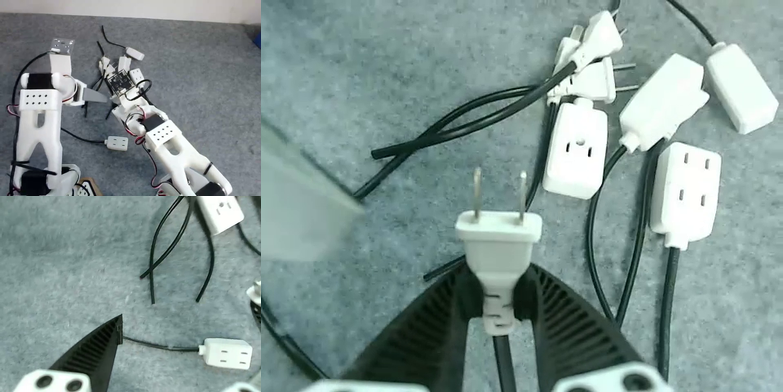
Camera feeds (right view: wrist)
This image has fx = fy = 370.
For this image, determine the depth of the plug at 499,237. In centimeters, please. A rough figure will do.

11 cm.

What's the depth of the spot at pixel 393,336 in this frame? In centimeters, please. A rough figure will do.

9 cm.

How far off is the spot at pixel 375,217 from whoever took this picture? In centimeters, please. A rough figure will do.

19 cm.

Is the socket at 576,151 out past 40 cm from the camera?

No.

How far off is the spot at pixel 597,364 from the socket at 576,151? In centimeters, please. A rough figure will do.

13 cm.

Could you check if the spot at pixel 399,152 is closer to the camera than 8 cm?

No.

